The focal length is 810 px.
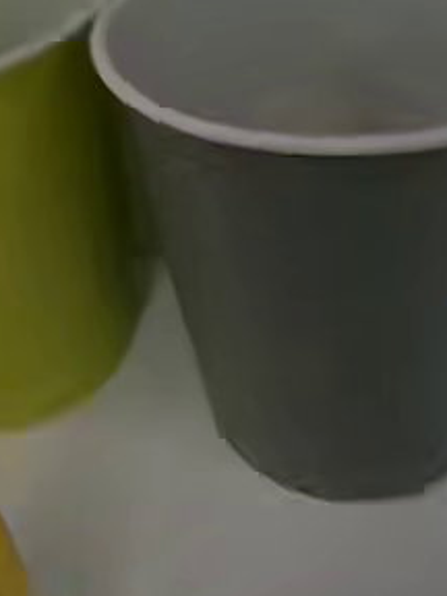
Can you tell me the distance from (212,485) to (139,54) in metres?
0.222

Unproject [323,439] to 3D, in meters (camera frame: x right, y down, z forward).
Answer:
(0.045, 0.063, 0.385)

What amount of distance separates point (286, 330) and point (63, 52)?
0.483 feet

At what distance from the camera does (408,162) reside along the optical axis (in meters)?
0.251

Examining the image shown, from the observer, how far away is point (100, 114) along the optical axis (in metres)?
0.384

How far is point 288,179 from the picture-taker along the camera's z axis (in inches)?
10.31

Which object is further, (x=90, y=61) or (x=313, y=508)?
(x=313, y=508)

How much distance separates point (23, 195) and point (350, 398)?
0.550ft

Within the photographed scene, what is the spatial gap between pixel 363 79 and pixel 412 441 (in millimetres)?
186

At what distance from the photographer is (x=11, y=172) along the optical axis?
343mm

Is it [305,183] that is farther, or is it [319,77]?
[319,77]

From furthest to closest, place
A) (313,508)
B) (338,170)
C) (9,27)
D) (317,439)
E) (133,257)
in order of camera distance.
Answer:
(133,257)
(9,27)
(313,508)
(317,439)
(338,170)

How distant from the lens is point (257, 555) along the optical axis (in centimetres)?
40.6

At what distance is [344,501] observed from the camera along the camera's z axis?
423mm

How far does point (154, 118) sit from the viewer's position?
272 millimetres

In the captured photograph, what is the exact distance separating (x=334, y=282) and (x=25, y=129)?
144 mm

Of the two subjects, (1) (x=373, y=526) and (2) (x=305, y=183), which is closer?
(2) (x=305, y=183)

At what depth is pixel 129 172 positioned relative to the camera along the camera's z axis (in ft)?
1.515

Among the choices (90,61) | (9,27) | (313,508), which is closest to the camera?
(90,61)

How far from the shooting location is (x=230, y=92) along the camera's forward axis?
0.414 m

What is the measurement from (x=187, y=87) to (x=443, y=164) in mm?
170

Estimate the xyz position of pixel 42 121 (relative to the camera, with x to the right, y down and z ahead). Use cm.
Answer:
(-7.8, -7.6, 34.1)

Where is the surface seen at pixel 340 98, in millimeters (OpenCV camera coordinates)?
(64, -110, 436)
